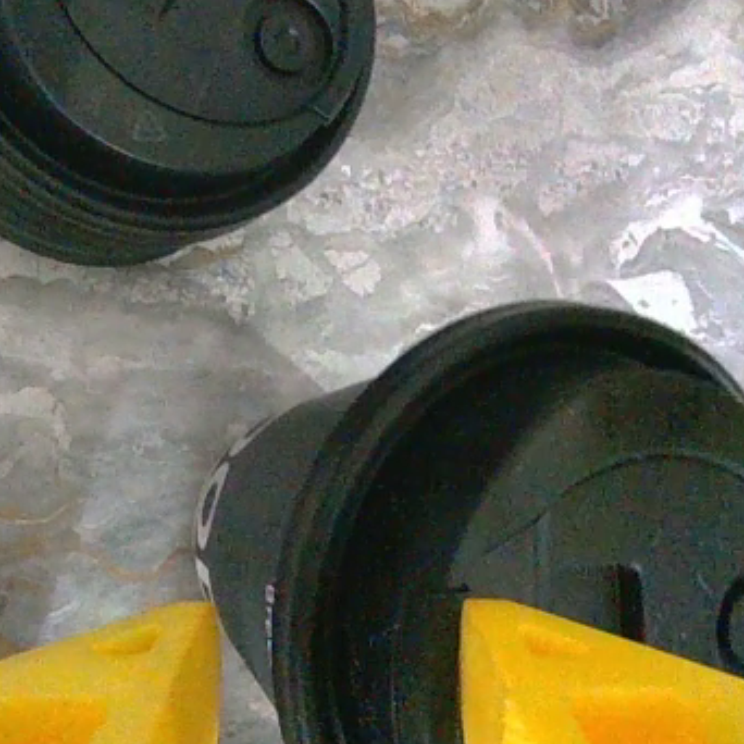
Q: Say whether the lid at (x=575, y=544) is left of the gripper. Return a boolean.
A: False
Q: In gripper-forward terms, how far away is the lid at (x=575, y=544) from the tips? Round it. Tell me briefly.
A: 1 centimeter forward.
